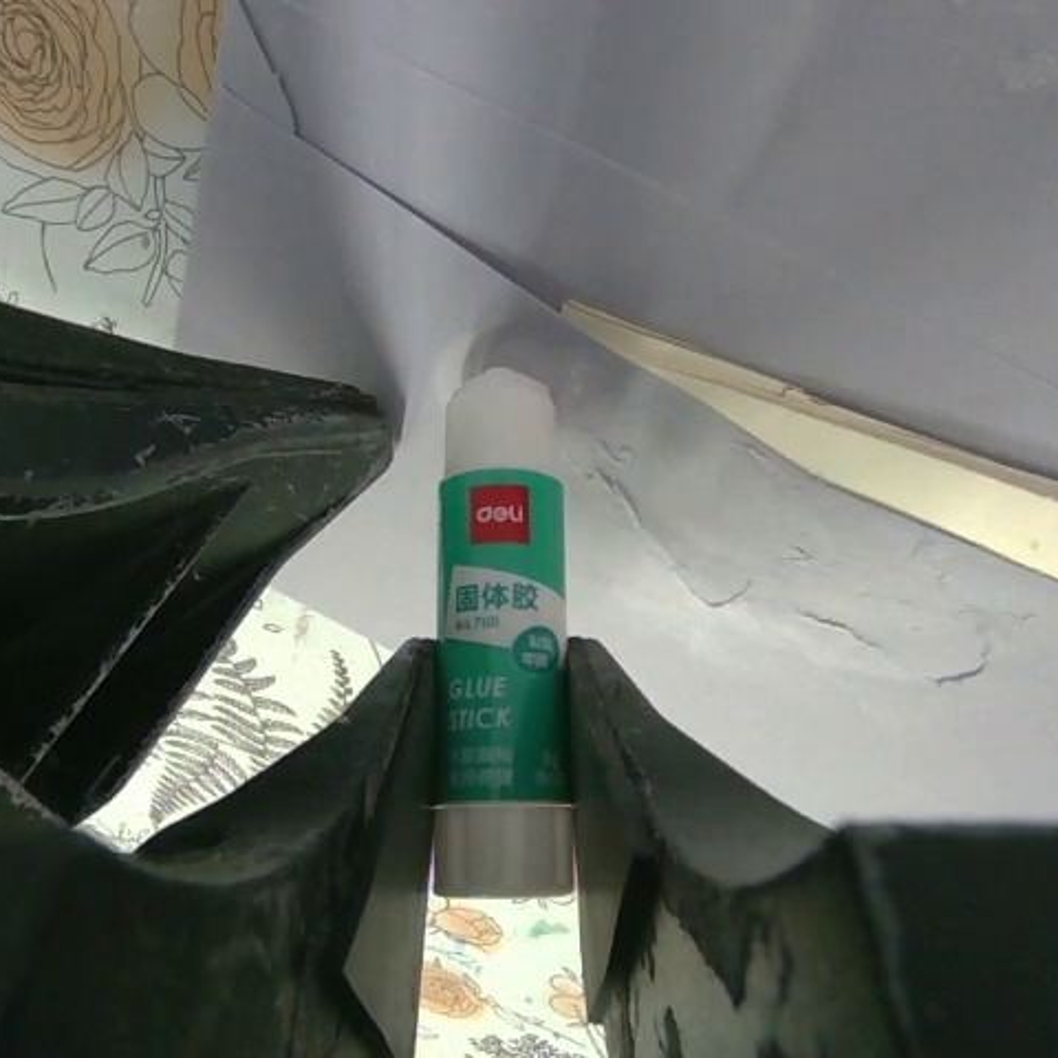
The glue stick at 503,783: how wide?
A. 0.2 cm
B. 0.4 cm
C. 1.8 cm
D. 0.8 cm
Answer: C
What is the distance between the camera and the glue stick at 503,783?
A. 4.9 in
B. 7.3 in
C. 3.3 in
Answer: A
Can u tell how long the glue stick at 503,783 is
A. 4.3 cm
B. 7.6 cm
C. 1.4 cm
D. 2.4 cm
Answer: B
